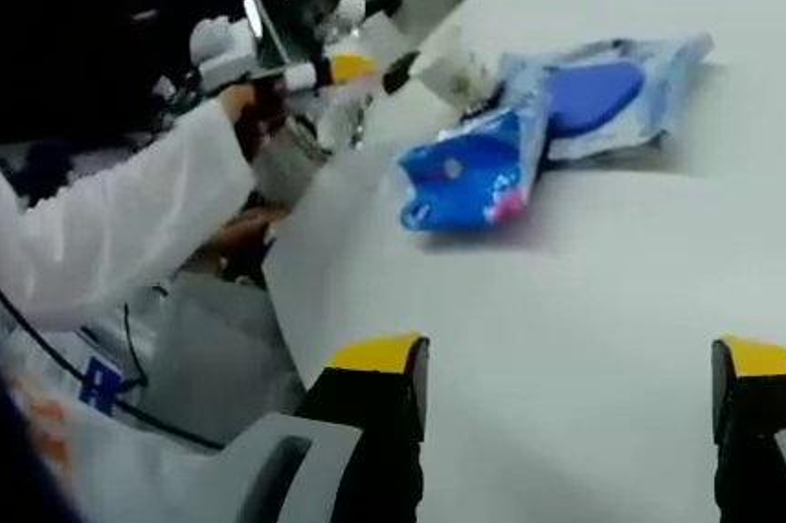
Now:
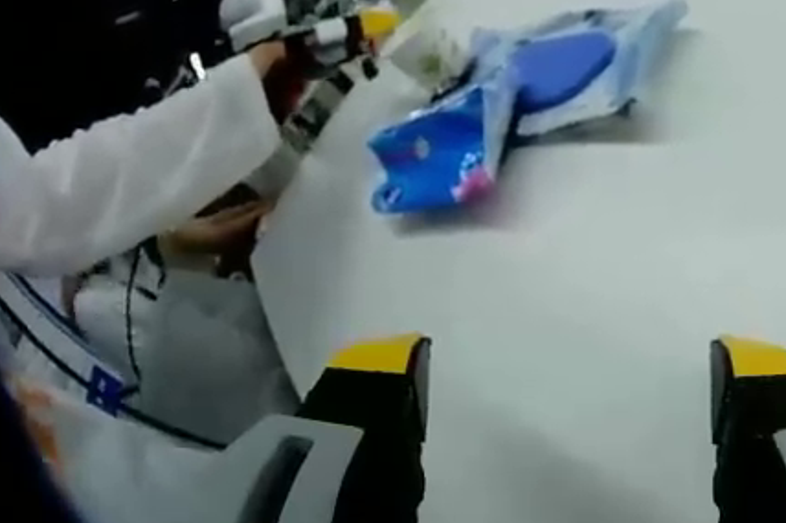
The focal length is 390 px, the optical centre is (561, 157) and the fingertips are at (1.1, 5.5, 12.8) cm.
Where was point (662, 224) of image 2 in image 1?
[689, 248]
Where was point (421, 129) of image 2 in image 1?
[452, 149]
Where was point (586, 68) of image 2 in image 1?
[616, 97]
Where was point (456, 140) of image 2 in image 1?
[486, 161]
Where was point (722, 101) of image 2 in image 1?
[747, 134]
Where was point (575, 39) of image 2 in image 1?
[604, 68]
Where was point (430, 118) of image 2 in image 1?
[462, 139]
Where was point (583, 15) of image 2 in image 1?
[610, 44]
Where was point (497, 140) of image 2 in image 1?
[532, 165]
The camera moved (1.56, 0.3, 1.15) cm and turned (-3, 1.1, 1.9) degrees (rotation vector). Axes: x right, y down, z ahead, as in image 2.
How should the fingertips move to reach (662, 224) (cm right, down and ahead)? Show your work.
Match in image 1: (689, 248)
Lens distortion: too large to triangulate
Depth by eye ≈ 18.4 cm
Right of the camera ≈ 4.9 cm
Down from the camera ≈ 3.3 cm
From the fingertips = (right, down, depth) - fingertips = (4.9, 3.3, 18.4) - (1.1, 5.5, 12.8) = (3.8, -2.2, 5.6) cm
Is that point where the fingertips would close? no
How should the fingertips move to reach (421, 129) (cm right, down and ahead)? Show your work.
Match in image 1: (452, 149)
Lens distortion: too large to triangulate
Depth by eye ≈ 28.1 cm
Right of the camera ≈ -10.6 cm
Down from the camera ≈ -2.1 cm
From the fingertips = (right, down, depth) - fingertips = (-10.6, -2.1, 28.1) - (1.1, 5.5, 12.8) = (-11.7, -7.6, 15.3) cm
Is that point where the fingertips would close? no
